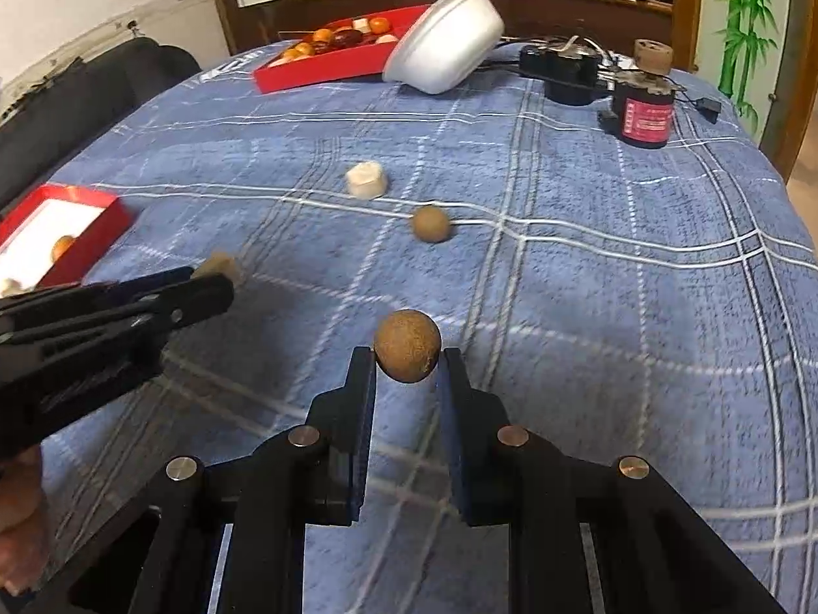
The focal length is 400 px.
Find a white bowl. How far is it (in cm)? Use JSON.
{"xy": [454, 36], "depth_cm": 30.9}
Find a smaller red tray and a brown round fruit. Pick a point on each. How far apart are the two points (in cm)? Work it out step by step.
Smaller red tray: at (363, 59), depth ~ 41.2 cm
Brown round fruit: at (407, 341), depth ~ 11.5 cm
Difference across the image ~ 26.0 cm
Depth difference = 41.2 - 11.5 = 29.7 cm
Straight-line distance = sqrt(difference across the image**2 + depth difference**2) = sqrt(26.0**2 + 29.7**2) = 39.5 cm
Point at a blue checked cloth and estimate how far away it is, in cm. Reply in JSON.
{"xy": [638, 300], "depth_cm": 17.8}
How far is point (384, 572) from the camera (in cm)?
11.0
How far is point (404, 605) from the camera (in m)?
0.100
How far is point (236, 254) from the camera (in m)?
0.244
